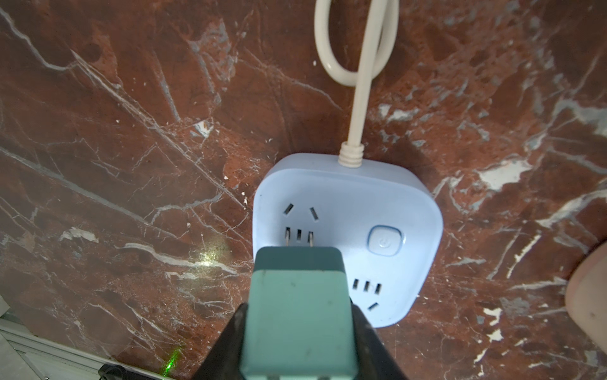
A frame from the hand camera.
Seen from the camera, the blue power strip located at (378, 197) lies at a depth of 9.9 cm.
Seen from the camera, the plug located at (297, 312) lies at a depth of 7.9 cm.
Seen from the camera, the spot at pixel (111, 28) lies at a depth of 12.4 cm.
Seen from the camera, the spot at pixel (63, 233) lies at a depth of 21.7 cm.
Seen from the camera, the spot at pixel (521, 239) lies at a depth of 12.6 cm.
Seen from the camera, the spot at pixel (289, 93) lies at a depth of 11.9 cm.
